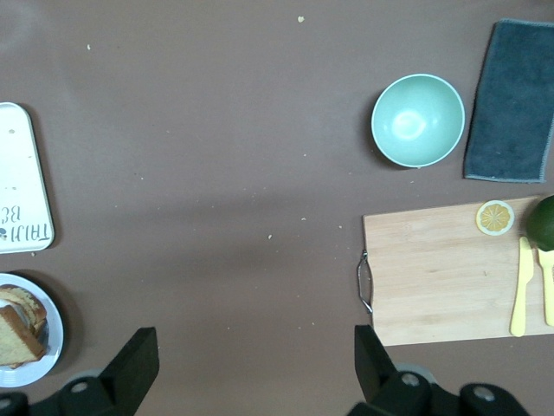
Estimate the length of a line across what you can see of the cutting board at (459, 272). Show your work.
Physical size ≈ 23.5 cm
Edge pixels: (453, 206), (466, 339)
Size in pixels = √((466 − 453)² + (339 − 206)²) = 134 px
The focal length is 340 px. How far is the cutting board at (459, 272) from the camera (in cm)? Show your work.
Distance = focal length × physical size / size in pixels = 340 × 23.5 / 134 = 59.6 cm
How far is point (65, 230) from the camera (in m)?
0.616
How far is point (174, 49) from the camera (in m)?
0.548
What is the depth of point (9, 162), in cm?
59.6
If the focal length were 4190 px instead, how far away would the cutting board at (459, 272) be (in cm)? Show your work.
Distance = focal length × physical size / size in pixels = 4190 × 23.5 / 134 = 734.8 cm
